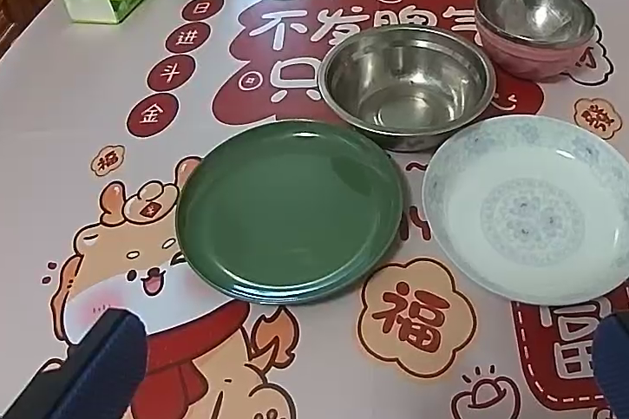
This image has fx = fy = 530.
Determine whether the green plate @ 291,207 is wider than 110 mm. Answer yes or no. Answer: yes
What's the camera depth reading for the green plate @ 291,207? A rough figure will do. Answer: approximately 418 mm
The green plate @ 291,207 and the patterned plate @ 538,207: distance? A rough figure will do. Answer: approximately 195 mm
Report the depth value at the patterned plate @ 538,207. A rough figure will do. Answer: approximately 406 mm
